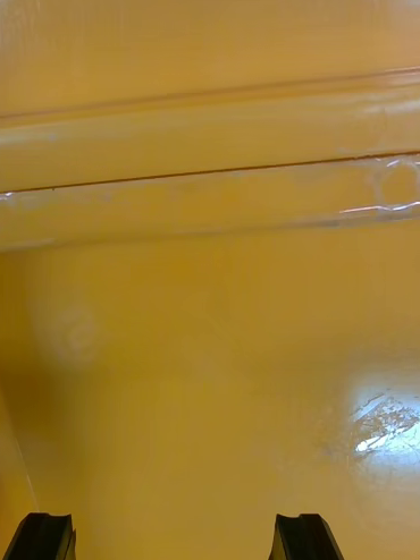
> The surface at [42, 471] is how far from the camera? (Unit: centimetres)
22.2 cm
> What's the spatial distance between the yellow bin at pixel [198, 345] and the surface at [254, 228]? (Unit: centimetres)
9.5 cm
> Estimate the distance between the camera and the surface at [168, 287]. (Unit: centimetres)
19.0 cm
